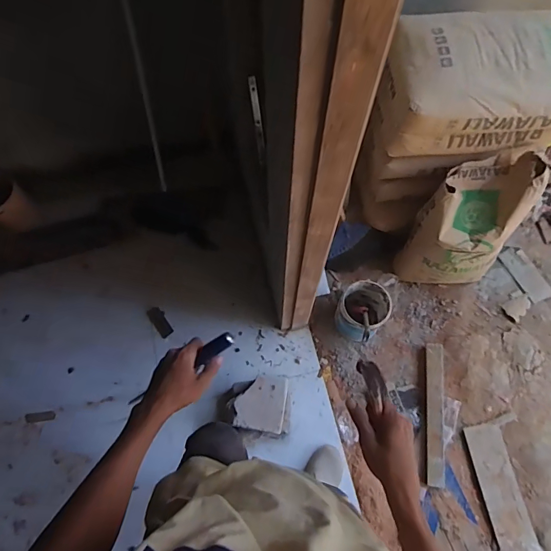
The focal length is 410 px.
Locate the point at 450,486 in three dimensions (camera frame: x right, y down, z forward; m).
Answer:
(0.592, 0.716, 1.381)

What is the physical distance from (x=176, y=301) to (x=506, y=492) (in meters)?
1.36

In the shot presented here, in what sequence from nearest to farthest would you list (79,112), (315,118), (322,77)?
(322,77)
(315,118)
(79,112)

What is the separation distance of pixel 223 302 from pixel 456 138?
3.337 ft

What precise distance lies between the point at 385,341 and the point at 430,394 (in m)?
0.24

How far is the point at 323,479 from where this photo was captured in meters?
1.34

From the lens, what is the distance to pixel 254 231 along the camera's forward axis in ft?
5.37

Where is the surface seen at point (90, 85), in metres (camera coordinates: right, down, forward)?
(-0.648, -0.664, 1.424)

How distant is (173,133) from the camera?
1.51 meters

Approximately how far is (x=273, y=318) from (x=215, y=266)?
317mm

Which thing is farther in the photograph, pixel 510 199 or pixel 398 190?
pixel 398 190

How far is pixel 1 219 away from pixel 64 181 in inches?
10.96

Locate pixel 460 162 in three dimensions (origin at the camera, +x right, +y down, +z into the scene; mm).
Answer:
(606, -369, 1335)

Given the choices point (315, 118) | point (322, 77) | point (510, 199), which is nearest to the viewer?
point (322, 77)

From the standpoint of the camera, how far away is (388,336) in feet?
5.21

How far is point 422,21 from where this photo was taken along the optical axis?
1156mm

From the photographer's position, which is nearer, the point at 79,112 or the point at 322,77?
the point at 322,77

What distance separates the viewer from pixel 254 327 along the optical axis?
5.174ft

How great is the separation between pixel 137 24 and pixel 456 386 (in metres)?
1.63

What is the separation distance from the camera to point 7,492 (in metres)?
1.38

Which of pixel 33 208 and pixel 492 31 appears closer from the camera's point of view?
pixel 492 31

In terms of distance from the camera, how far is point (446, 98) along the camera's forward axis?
3.814 ft

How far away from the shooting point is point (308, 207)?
2.418 feet
